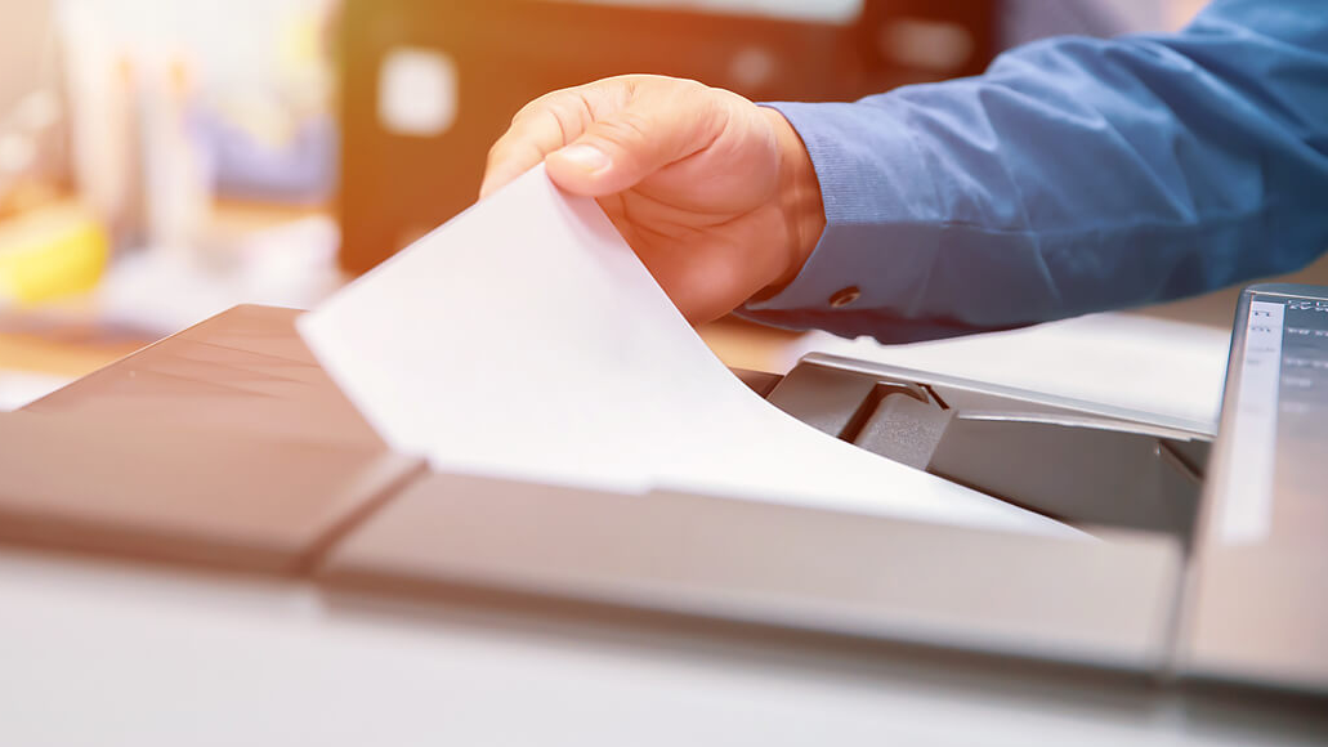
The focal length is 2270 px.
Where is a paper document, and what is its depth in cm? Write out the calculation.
Location: (588, 374)
Edge pixels: (348, 289), (1065, 528)
Size in pixels = √((1065 − 348)² + (528 − 289)²) = 756 px
Actual size ≈ 25.5 cm
Depth = focal length × actual size ÷ size in pixels = 2270 × 25.5 ÷ 756 = 76.6 cm
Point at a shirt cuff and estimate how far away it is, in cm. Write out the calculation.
Location: (862, 215)
Edge pixels: (857, 320), (868, 102)
Size in pixels = √((868 − 857)² + (320 − 102)²) = 218 px
Actual size ≈ 9.5 cm
Depth = focal length × actual size ÷ size in pixels = 2270 × 9.5 ÷ 218 = 98.9 cm
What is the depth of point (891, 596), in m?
0.63
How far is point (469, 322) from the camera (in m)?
0.76
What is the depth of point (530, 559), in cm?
64.3
